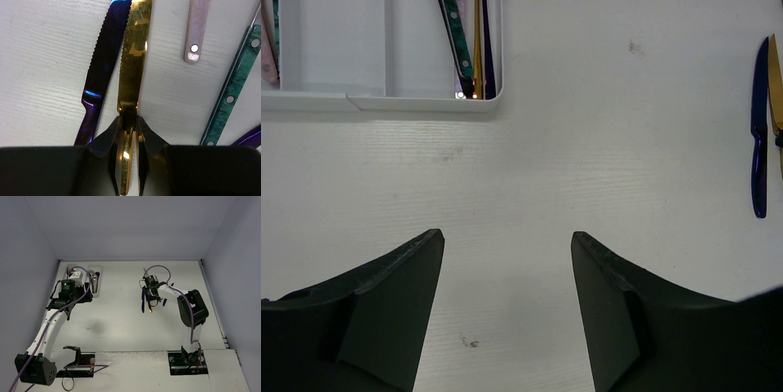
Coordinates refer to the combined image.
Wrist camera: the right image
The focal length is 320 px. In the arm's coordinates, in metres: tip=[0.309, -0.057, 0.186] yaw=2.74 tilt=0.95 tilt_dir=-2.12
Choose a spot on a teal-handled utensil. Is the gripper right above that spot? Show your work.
Teal-handled utensil: pixel (456, 40)
Going straight down, the gripper lands at: (479, 225)
Offset right in the image ≈ -0.025 m
Offset up in the image ≈ 0.169 m
Image right, in the arm's axes = (cos(yaw), sin(yaw)) = (cos(2.74), sin(2.74)) = (-0.920, 0.391)
Image up, in the arm's axes = (-sin(yaw), cos(yaw)) = (-0.391, -0.920)
Move = offset right × image right + offset up × image up = -0.025 × (-0.920, 0.391) + 0.169 × (-0.391, -0.920) = (-0.043, -0.165) m
Goal = tip + move = (0.309, -0.057) + (-0.043, -0.165) = (0.266, -0.222) m
Distance to move = √((-0.043)² + (-0.165)²) = 0.171 m
Lined up (within 0.02 m)? 0.171 ≥ 0.02, so no
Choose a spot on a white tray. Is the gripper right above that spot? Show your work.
White tray: pixel (384, 102)
Going straight down, the gripper lands at: (479, 225)
Offset right in the image ≈ -0.087 m
Offset up in the image ≈ 0.111 m
Image right, in the arm's axes = (cos(yaw), sin(yaw)) = (cos(2.74), sin(2.74)) = (-0.920, 0.391)
Image up, in the arm's axes = (-sin(yaw), cos(yaw)) = (-0.391, -0.920)
Move = offset right × image right + offset up × image up = -0.087 × (-0.920, 0.391) + 0.111 × (-0.391, -0.920) = (0.037, -0.136) m
Goal = tip + move = (0.309, -0.057) + (0.037, -0.136) = (0.346, -0.193) m
Distance to move = √(0.037² + (-0.136)²) = 0.141 m
Lined up (within 0.02 m)? 0.141 ≥ 0.02, so no
